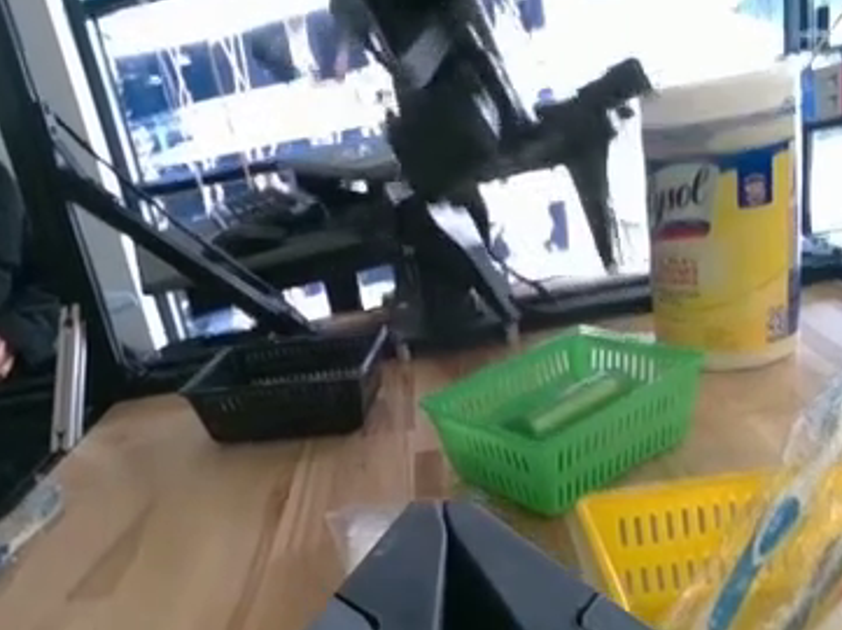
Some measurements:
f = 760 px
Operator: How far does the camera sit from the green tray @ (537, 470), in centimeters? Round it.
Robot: 42 centimeters.
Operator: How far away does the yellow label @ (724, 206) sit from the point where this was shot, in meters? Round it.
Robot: 0.52 meters.
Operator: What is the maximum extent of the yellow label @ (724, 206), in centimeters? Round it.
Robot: 14 centimeters.
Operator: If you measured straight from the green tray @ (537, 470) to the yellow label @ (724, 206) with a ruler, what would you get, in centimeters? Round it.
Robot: 25 centimeters.
